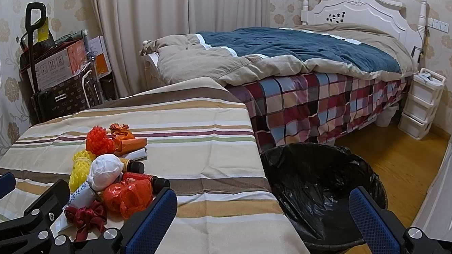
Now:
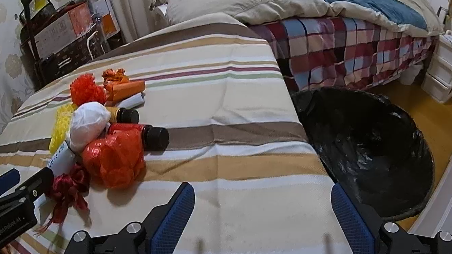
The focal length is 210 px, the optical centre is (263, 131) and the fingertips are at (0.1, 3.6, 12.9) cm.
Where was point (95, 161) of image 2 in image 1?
[115, 200]
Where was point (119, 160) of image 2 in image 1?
[137, 201]
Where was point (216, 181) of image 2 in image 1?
[205, 218]
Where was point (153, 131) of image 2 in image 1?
[159, 181]
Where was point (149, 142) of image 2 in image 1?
[155, 189]
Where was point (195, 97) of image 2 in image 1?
[187, 156]
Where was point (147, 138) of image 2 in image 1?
[154, 185]
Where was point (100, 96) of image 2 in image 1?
[111, 148]
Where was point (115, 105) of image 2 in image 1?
[123, 156]
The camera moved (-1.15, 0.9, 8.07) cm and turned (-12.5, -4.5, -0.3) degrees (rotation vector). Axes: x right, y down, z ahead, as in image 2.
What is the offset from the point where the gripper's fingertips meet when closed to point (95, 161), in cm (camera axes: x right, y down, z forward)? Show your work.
Match in image 1: (115, 200)
Lens distortion: noticeable, but triangulation still works here
With the camera's turn undone = (115, 200) rotated by (12.5, 4.5, 0.3) degrees = (144, 149)
Parallax in x = 144 − 95 = 49 px
Pixels from centre = 144 − 263 = -119 px
Depth = (focal length × move right − pixels from centre × move ahead) / parallax = (210 × (-1.15) − (-119) × 8.07) / 49 = (-241.5 − (-960.33)) / 49 = 718.83 / 49 = 14.7 cm
Right of the camera ≈ -15.7 cm
Down from the camera ≈ 2.8 cm
From the fingertips = (right, down, depth) − fingertips = (-15.7, 2.8, 14.7) − (0.1, 3.6, 12.9) = (-15.8, -0.8, 1.8) cm
Would the fingertips close on that exact spot? no
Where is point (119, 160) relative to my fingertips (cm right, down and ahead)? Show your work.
Match in image 1: (137, 201)
Lens distortion: noticeable, but triangulation still works here
With the camera's turn undone = (137, 201) rotated by (12.5, 4.5, 0.3) degrees = (163, 150)
Parallax in x = 163 − 119 = 44 px
Pixels from centre = 163 − 263 = -100 px
Depth = (focal length × move right − pixels from centre × move ahead) / parallax = (210 × (-1.15) − (-100) × 8.07) / 44 = (-241.5 − (-807)) / 44 = 565.5 / 44 = 12.9 cm
Right of the camera ≈ -10.8 cm
Down from the camera ≈ 2.2 cm
From the fingertips = (right, down, depth) − fingertips = (-10.8, 2.2, 12.9) − (0.1, 3.6, 12.9) = (-10.9, -1.4, 0.0) cm
Would the fingertips close on that exact spot? no
